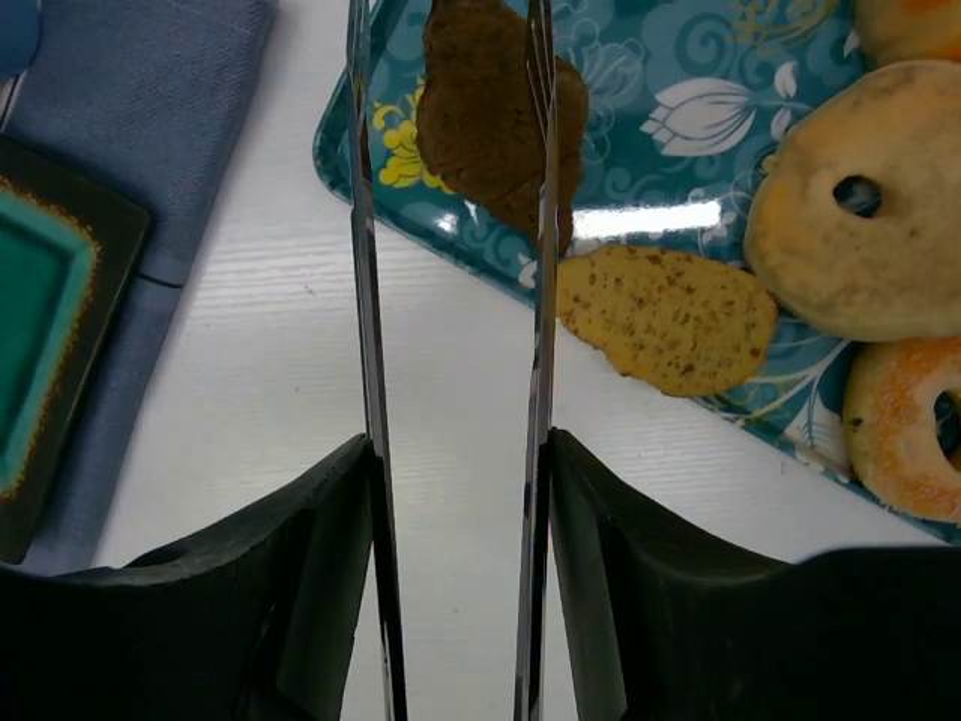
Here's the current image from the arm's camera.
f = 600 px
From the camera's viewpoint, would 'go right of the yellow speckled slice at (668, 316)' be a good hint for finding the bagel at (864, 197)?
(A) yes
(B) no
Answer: (A) yes
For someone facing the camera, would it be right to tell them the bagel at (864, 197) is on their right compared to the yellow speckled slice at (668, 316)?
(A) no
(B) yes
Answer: (A) no
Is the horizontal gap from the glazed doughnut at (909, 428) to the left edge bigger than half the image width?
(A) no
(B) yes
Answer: (B) yes
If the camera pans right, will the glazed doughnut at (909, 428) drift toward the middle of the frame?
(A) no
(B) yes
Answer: (B) yes
